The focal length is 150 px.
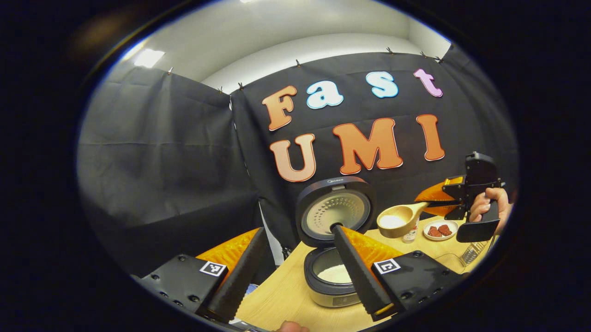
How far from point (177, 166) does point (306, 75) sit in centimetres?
105.5

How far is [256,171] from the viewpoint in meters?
1.088

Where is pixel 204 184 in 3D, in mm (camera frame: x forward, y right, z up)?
(712, -517, -107)

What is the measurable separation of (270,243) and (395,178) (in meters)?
1.147

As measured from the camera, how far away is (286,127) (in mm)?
938

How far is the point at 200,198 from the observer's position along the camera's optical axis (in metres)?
0.654

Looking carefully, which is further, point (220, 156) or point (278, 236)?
point (278, 236)

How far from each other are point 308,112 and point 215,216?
0.893 metres

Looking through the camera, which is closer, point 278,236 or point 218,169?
point 218,169

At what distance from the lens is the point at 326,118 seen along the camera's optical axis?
0.816 metres

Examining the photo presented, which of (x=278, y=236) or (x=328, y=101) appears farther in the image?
(x=278, y=236)

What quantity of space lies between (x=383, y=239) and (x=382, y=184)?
334mm

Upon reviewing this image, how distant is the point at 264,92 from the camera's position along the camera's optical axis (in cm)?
100.6

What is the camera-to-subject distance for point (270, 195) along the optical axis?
1.094 meters

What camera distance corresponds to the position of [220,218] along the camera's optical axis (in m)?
0.731

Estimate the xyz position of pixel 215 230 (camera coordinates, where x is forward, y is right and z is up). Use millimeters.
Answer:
(668, -452, -399)

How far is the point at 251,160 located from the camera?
42.83 inches
